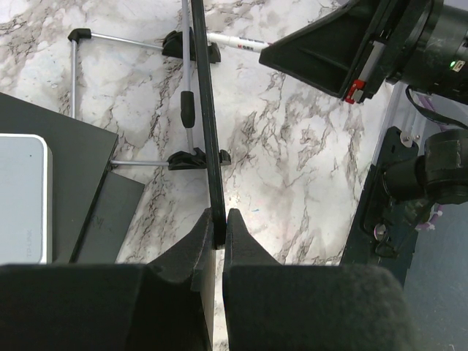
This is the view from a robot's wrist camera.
Question: Tell the distance of the fingers tips to the white marker. Roughly is fine.
Answer: about 185 mm

